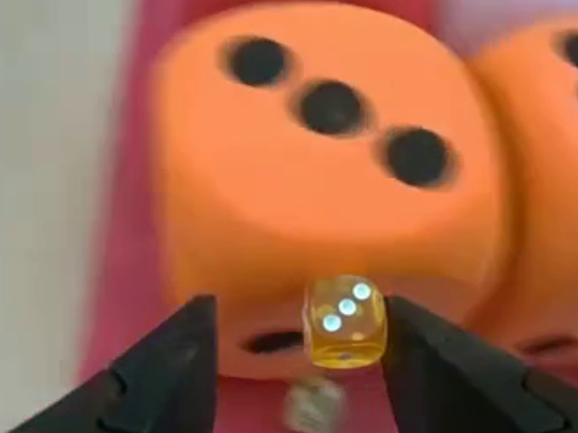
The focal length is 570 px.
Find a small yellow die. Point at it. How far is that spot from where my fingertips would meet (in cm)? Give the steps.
Where the fingertips would meet: at (306, 322), depth ≈ 10.9 cm
Small yellow die: at (343, 323), depth ≈ 10.1 cm
Forward = object depth − fingertip depth = 10.1 − 10.9 = -0.8 cm
Right of the fingertips ≈ 0.6 cm
Down from the fingertips ≈ -0.1 cm
Distance = √(forward² + right² + down²) = √((-0.8)² + 0.6² + (-0.1)²) = 1.0 cm
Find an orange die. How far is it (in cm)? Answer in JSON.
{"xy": [308, 175], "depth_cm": 11.7}
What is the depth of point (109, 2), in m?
0.265
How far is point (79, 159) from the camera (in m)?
0.214
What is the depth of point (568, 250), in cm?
12.8
